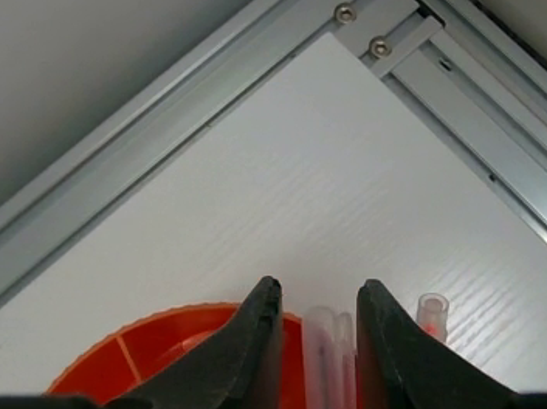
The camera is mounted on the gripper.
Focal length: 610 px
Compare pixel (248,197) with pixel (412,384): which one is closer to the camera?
pixel (412,384)

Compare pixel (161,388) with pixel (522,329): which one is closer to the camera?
pixel (161,388)

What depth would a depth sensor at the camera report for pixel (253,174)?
31.7cm

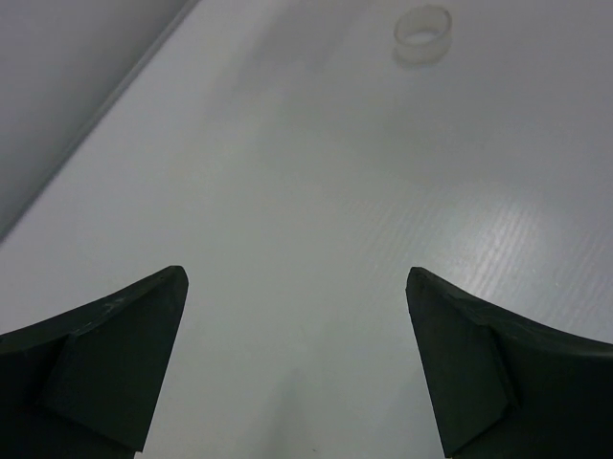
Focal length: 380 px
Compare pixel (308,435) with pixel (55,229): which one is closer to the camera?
pixel (308,435)

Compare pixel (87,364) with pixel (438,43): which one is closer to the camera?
pixel (87,364)

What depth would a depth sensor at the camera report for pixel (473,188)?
27.7cm

